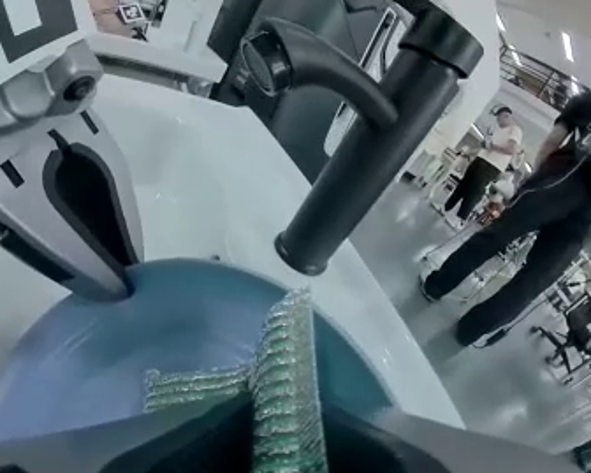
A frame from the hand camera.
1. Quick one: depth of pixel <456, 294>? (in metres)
1.661 m.
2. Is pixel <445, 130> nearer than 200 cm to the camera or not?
No.
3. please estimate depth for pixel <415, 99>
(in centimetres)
13.0 cm.
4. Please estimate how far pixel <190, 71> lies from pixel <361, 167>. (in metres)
0.722 m.
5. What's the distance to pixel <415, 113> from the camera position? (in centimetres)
13.4 cm.
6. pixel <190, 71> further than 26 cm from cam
Yes.
